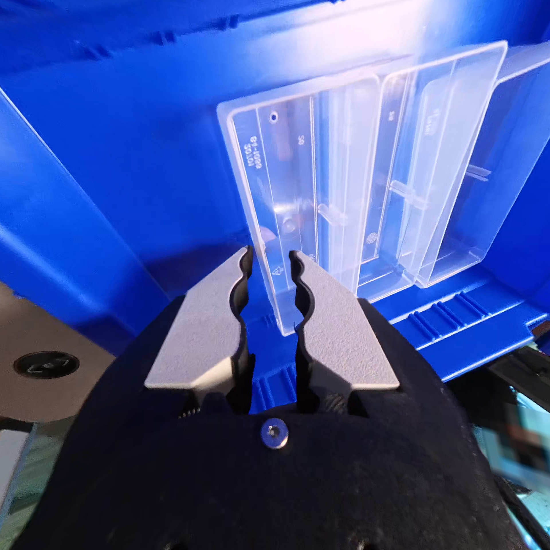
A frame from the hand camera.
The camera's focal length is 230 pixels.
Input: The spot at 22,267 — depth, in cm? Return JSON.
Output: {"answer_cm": 7}
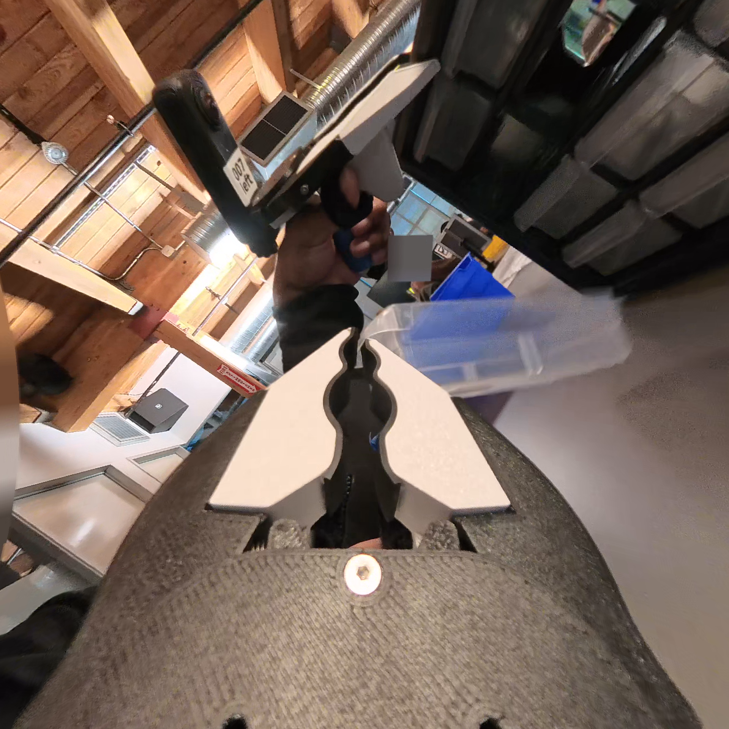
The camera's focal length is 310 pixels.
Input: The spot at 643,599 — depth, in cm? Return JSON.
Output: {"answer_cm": 11}
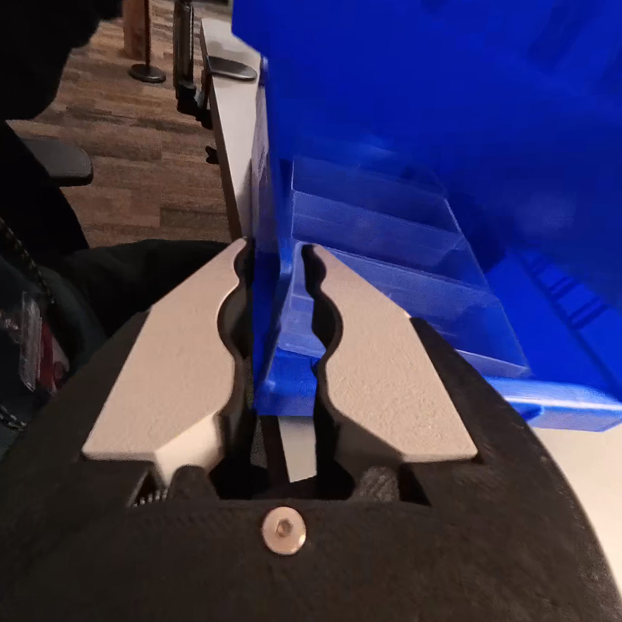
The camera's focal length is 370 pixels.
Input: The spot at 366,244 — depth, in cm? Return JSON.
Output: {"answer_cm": 26}
